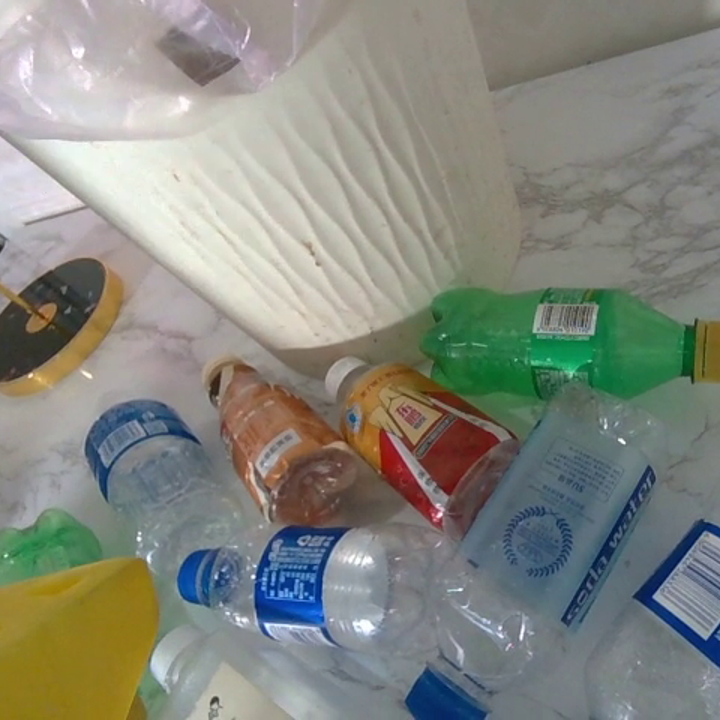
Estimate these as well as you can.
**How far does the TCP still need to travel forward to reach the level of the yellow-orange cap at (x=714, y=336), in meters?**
0.189

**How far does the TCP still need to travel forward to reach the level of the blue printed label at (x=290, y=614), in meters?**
0.127

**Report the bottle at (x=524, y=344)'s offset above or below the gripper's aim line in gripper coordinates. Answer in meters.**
0.043 down

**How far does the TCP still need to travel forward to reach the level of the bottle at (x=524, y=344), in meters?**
0.207

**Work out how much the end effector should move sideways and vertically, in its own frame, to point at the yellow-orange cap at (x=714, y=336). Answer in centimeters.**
12.6 right; 3.2 down

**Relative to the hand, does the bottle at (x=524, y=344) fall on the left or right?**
right

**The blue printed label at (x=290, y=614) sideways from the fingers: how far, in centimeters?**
7.2 left

